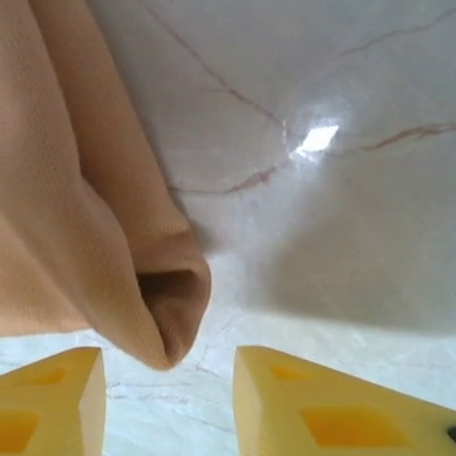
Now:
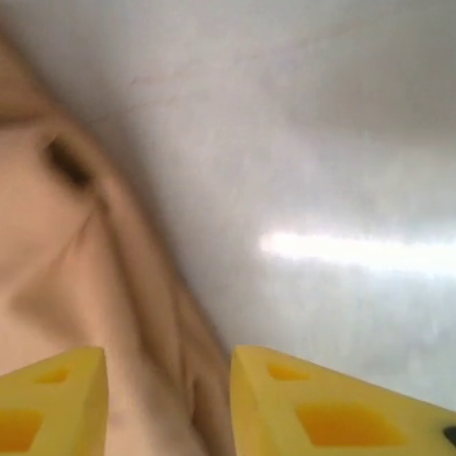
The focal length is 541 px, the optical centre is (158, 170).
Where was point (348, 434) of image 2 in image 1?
on the gripper
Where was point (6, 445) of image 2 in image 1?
on the gripper
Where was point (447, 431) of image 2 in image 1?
on the gripper
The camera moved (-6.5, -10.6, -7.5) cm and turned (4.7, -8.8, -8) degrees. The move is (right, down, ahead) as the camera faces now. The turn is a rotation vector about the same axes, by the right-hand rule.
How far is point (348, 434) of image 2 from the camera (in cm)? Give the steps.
In image 1: it moves with the camera, so can't triangulate
Depth: about 7.1 cm
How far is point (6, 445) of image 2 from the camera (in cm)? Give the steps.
In image 1: it moves with the camera, so can't triangulate
Depth: about 7.2 cm
